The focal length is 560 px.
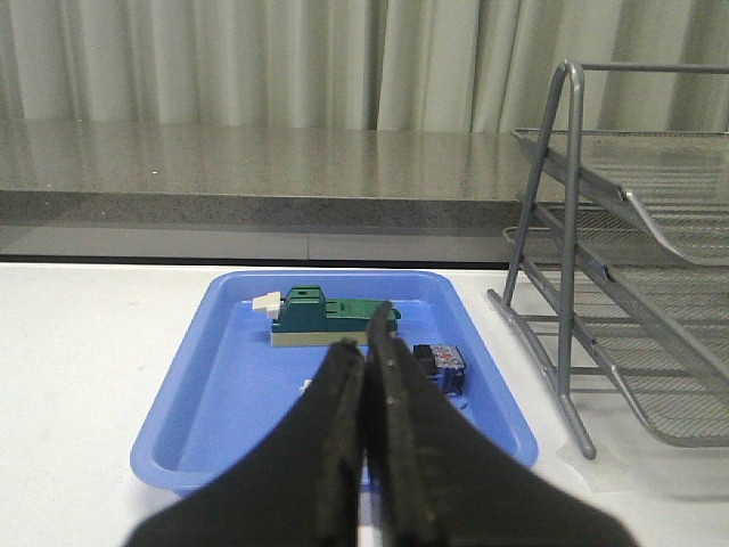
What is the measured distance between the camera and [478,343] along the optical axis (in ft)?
1.63

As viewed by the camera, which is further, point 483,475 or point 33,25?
point 33,25

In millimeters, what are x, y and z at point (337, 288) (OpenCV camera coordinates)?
(-31, 46, 630)

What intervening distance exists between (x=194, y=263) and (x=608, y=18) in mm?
1008

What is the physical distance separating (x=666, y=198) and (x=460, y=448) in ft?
1.68

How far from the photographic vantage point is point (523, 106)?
1.25m

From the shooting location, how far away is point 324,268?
74.3 centimetres

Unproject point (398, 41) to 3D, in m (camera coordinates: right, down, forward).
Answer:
(0.069, -0.437, 1.185)

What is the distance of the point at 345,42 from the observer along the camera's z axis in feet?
3.92

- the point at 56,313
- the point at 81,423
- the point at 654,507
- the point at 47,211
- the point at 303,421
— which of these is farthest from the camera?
the point at 47,211

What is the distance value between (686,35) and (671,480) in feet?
3.83

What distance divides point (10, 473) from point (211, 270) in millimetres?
355

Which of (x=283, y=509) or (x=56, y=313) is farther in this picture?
(x=56, y=313)

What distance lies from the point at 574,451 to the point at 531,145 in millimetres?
290

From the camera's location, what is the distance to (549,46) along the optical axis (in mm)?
1225

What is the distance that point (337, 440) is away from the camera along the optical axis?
0.259 ft

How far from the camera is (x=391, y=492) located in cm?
7.9

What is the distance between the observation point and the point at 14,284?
2.131 ft

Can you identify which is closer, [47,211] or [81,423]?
[81,423]

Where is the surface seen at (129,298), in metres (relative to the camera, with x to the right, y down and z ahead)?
(-0.263, 0.055, 0.625)

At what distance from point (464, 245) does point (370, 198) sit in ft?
0.46

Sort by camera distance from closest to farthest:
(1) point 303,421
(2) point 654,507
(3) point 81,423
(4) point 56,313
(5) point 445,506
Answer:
(5) point 445,506
(1) point 303,421
(2) point 654,507
(3) point 81,423
(4) point 56,313

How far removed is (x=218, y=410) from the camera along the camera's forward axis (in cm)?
43.7
